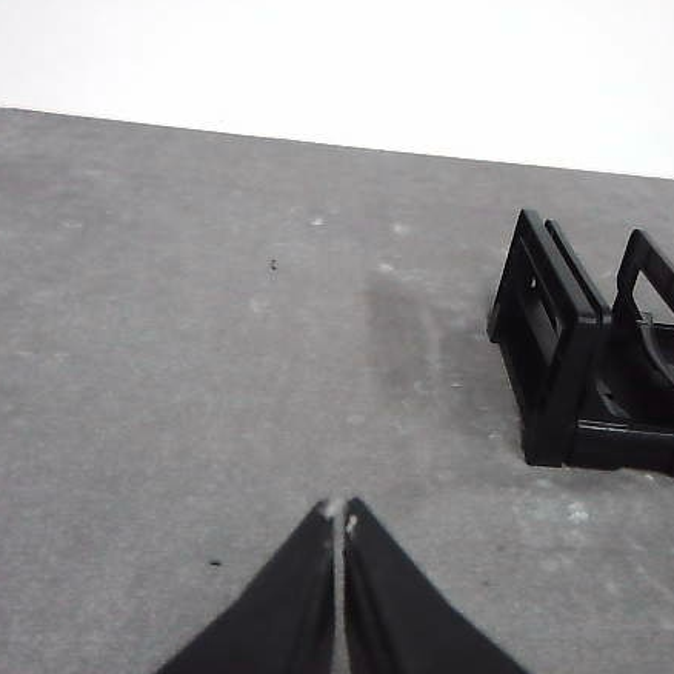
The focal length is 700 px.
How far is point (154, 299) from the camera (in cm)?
41.0
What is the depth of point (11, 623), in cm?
22.7
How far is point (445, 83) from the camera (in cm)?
68.3
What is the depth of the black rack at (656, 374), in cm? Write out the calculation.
True span ~ 10.3 cm
Edge pixels: (648, 469), (666, 257)
Span in the image = sqrt((666 - 648)**2 + (469 - 257)**2) = 213 px
Depth = focal length * true span / span in the image = 700 * 10.3 / 213 = 33.8 cm
